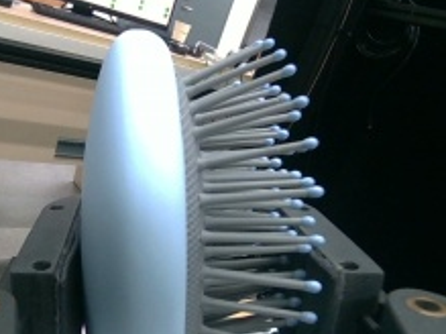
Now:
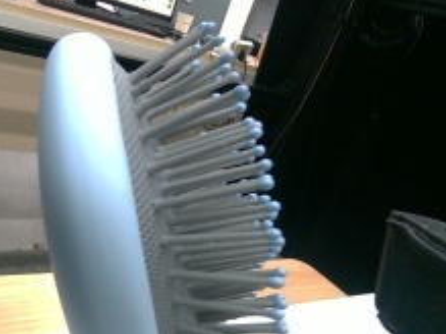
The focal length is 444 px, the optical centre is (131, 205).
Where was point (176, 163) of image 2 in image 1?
moved
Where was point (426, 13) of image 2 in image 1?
[421, 24]
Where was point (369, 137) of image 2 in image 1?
[365, 147]
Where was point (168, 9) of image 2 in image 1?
[164, 18]
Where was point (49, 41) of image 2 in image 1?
[41, 51]
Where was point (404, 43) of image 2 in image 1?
[399, 54]
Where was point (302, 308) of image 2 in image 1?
hidden
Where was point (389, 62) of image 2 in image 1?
[385, 72]
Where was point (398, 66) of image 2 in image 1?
[394, 76]
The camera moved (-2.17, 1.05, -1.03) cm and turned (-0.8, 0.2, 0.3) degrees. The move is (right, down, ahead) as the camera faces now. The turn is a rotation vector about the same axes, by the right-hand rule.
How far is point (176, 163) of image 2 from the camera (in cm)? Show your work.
Match in image 1: it moved, so can't triangulate
Depth ≈ 7.7 cm
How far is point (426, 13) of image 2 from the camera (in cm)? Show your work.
Match in image 1: (421, 24)
Lens distortion: small
With the camera's turn undone = (421, 24) rotated by (0.8, -0.2, -0.3) degrees = (420, 16)
Shift in x = 420 - 426 = -6 px, too small to triangulate
Depth ≈ 110.6 cm
